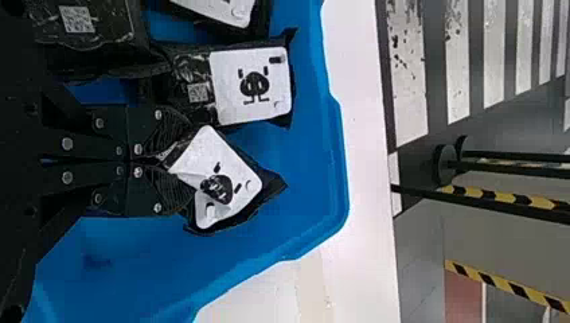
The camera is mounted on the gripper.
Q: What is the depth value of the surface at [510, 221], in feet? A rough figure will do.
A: 6
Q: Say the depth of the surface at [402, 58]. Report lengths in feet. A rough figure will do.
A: 6
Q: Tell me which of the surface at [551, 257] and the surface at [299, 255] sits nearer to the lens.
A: surface at [299, 255]
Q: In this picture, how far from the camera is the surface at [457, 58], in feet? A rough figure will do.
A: 7
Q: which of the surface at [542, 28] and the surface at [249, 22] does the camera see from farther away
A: surface at [542, 28]
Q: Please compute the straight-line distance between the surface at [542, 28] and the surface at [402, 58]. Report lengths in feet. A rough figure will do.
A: 10
